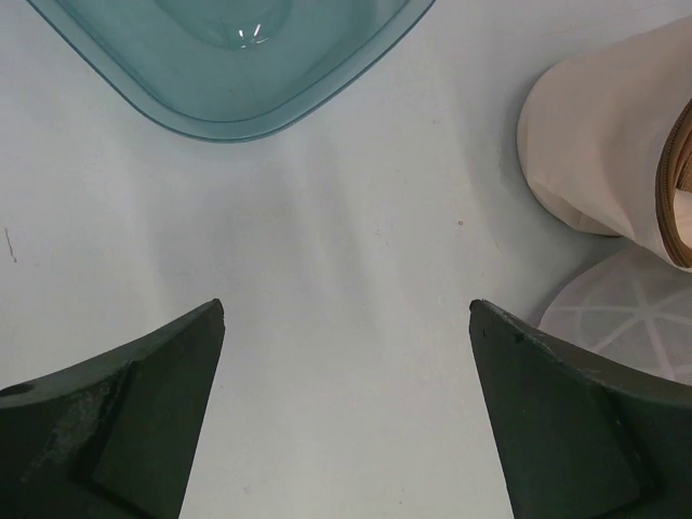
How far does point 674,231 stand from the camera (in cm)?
24.5

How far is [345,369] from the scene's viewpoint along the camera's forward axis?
0.308m

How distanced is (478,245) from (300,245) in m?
0.142

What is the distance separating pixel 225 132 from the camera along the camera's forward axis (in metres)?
0.243

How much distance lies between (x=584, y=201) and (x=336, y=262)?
0.175 m

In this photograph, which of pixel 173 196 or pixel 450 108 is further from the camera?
pixel 450 108

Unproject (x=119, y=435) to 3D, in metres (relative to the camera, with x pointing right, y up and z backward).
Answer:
(-0.046, -0.036, -0.082)

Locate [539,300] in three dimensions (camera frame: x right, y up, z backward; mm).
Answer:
(155, -37, -342)

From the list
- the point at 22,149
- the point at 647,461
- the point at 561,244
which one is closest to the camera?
the point at 647,461

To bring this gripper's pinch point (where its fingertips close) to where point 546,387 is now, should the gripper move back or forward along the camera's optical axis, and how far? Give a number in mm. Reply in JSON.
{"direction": "back", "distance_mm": 59}

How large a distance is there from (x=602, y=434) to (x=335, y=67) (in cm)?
24.2

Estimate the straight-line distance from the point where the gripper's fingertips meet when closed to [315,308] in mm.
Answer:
163

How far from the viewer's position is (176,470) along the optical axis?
109 mm

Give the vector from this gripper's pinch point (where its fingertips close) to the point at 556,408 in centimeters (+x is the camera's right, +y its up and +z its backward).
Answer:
(4.5, -1.4, 6.3)

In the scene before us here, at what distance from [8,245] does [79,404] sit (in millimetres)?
285

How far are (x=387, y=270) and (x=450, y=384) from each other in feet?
0.327

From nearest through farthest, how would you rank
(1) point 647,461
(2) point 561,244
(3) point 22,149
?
(1) point 647,461
(3) point 22,149
(2) point 561,244

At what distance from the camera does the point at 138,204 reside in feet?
0.980

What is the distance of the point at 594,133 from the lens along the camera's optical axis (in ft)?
0.907

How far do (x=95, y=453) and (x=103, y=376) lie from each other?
14 millimetres

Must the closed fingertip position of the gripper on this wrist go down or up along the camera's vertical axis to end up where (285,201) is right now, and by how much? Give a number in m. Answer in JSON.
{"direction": "up", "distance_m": 0.058}

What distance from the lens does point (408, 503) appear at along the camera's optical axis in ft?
1.009

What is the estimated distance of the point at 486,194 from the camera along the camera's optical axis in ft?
1.126

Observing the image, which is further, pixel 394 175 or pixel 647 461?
pixel 394 175

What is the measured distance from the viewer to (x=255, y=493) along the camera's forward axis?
290 millimetres

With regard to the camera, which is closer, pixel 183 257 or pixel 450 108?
pixel 183 257

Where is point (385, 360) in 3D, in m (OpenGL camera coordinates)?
(0.027, -0.079, -0.314)
